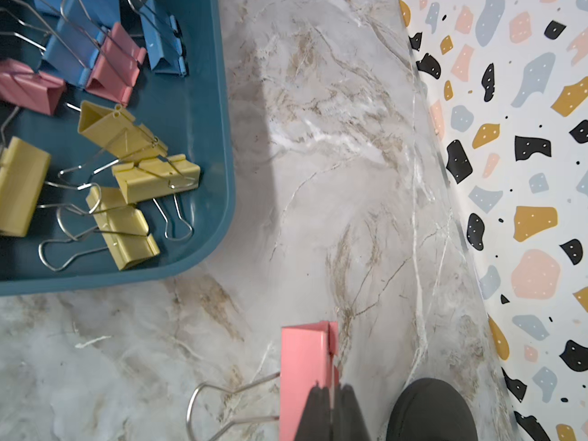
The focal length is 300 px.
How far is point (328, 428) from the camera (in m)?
0.076
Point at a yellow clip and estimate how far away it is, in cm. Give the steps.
Location: (154, 178)
Edge pixels: (153, 158), (162, 196)
Span in pixels = √((162 − 153)² + (196 − 158)²) = 39 px
Real span ≈ 2.7 cm
Distance = focal length × real span ÷ span in pixels = 300 × 2.7 ÷ 39 = 20.8 cm
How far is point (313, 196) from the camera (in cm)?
30.6
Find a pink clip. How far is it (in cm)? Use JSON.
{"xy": [6, 80], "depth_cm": 18.8}
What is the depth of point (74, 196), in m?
0.206
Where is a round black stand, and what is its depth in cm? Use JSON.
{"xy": [431, 415], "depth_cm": 28.8}
